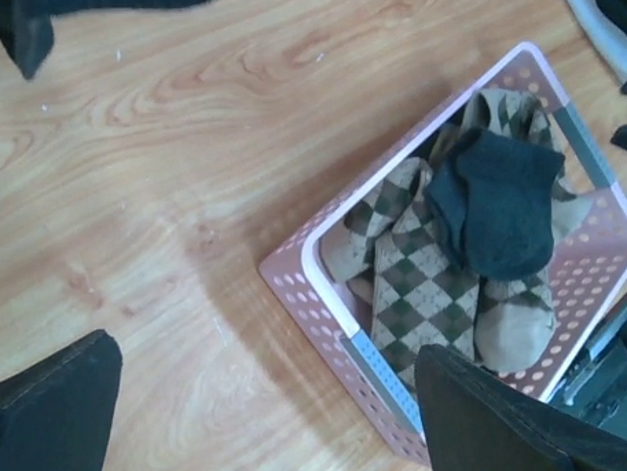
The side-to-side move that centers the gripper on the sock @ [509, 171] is 17 centimeters to the right.
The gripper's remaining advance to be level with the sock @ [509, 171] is 25 centimeters.
